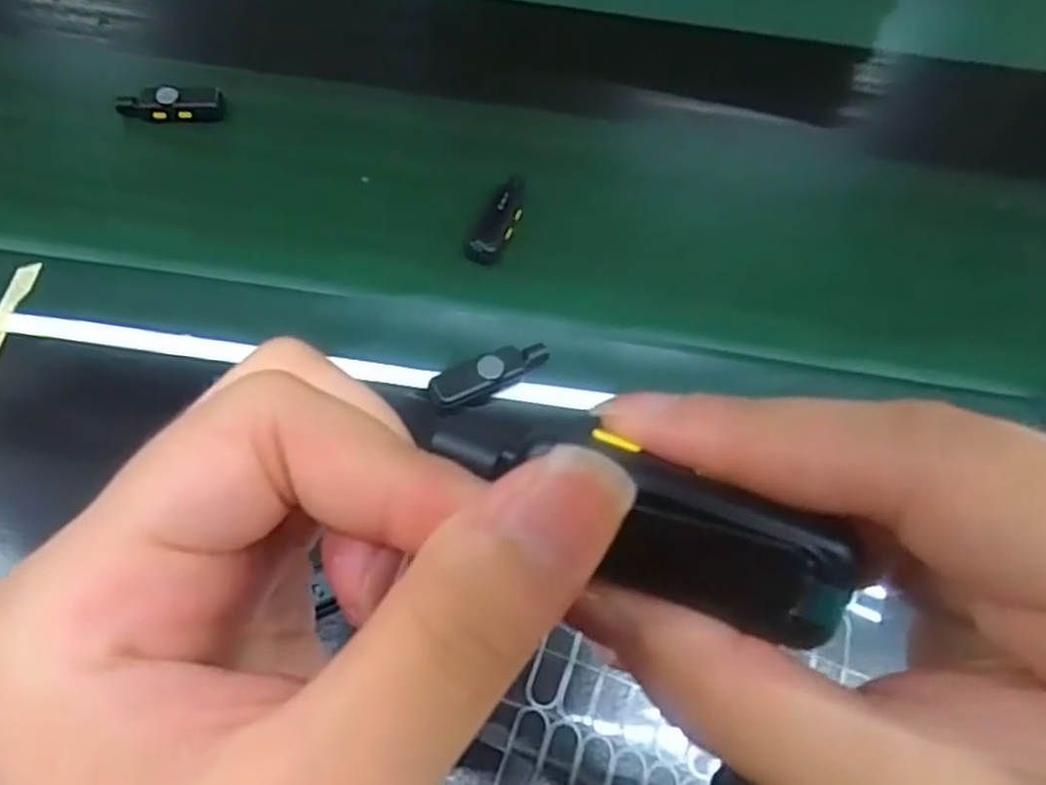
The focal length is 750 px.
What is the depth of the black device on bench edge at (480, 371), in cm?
34.4
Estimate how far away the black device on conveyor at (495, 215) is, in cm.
39.9
